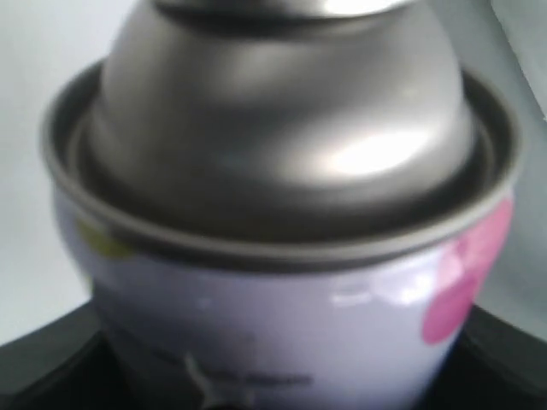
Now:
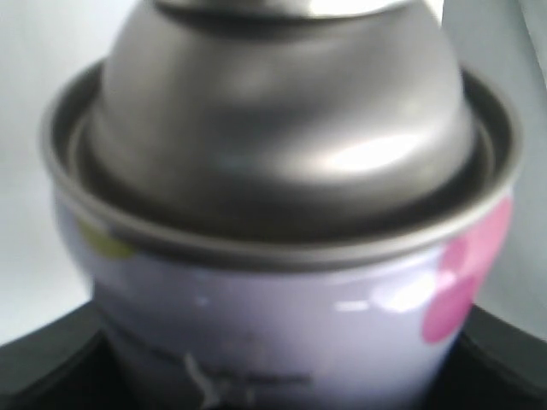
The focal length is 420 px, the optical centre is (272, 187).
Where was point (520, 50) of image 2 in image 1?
[495, 39]
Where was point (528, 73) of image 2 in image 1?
[506, 60]
